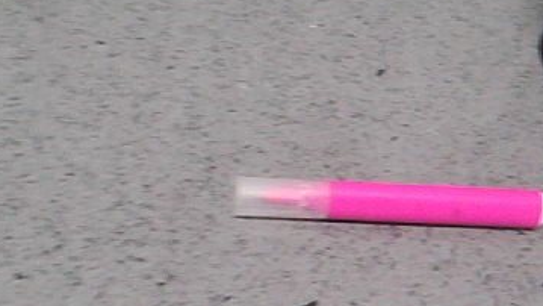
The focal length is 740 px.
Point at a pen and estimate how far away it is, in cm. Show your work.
Location: (260, 197)
Endpoints: (393, 223), (395, 184)
Apparent size = sqrt((395 - 393)**2 + (223 - 184)**2) = 39 px
Real size ~ 1.5 cm
Depth = focal length * real size / apparent size = 740 * 1.5 / 39 = 28.5 cm
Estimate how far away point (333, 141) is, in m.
0.318
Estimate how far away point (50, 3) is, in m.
0.326
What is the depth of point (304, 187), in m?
0.281
